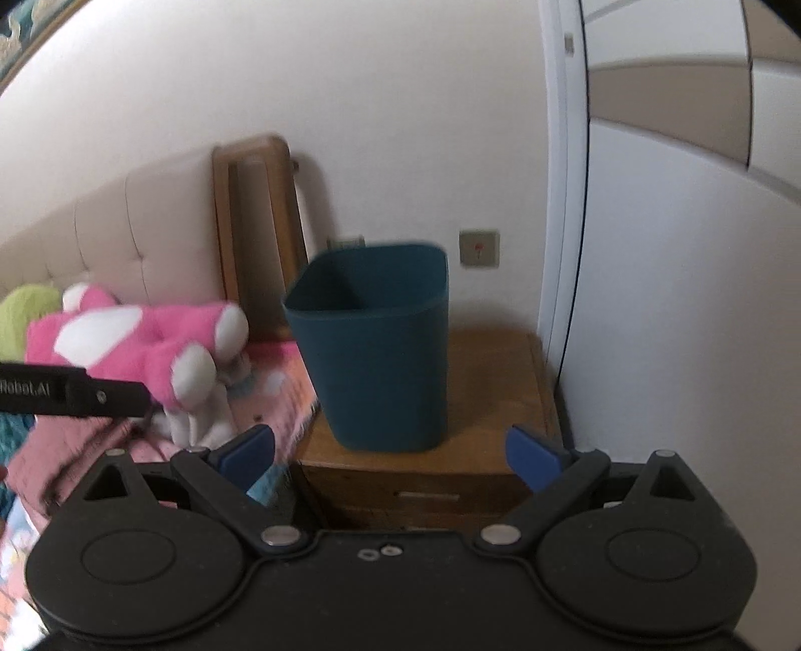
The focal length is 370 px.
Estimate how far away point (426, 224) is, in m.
0.744
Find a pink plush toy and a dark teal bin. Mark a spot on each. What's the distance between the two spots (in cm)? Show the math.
Pink plush toy: pixel (170, 349), depth ≈ 56.1 cm
Dark teal bin: pixel (371, 324), depth ≈ 43.3 cm
Offset across the image ≈ 35.9 cm
Depth offset = 56.1 - 43.3 = 12.8 cm
Straight-line distance = sqrt(offset across the image^2 + depth offset^2) = sqrt(35.9^2 + 12.8^2) = 38.1 cm
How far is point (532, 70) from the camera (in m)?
0.512
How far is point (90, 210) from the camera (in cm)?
66.7
